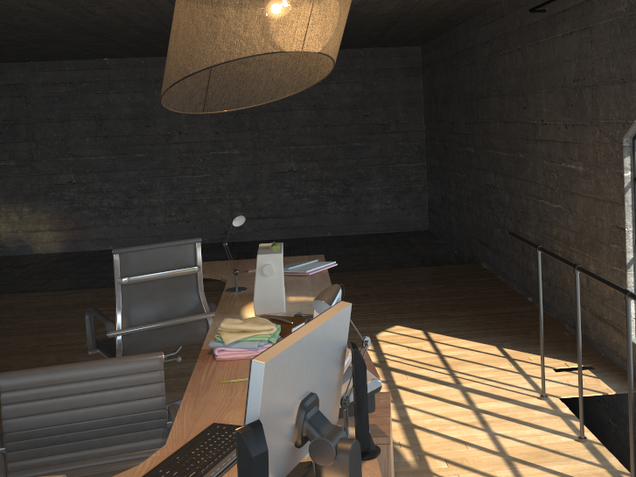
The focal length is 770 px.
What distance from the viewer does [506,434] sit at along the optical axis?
3.84m

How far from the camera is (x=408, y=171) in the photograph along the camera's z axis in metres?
10.8

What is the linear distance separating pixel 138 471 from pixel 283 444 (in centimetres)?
50

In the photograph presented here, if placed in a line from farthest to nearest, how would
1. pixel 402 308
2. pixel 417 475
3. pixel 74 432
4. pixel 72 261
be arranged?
pixel 72 261
pixel 402 308
pixel 417 475
pixel 74 432

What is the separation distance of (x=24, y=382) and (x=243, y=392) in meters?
0.66

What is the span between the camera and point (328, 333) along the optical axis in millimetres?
1806

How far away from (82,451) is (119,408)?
181mm

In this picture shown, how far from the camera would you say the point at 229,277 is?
14.1 feet

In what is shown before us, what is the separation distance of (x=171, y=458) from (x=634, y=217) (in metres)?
3.28

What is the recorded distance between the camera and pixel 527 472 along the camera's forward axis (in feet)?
11.3

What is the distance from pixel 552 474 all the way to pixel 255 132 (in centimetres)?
787

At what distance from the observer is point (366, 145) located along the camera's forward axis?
35.2ft

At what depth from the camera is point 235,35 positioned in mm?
1507

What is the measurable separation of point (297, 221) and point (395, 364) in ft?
19.7

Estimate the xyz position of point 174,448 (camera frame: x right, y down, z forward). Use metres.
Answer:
(-0.37, 0.54, 2.10)

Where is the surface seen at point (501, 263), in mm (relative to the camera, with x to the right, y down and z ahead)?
(1705, 226, 7155)

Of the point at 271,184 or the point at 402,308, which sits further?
the point at 271,184

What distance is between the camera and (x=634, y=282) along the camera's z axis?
4.44 meters

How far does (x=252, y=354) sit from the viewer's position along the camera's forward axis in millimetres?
2807

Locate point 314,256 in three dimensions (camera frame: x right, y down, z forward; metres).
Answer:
(-0.02, 0.11, 4.75)

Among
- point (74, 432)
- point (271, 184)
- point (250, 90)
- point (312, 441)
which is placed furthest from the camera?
point (271, 184)

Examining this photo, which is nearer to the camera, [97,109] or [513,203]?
[513,203]

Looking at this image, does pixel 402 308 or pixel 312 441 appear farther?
pixel 402 308
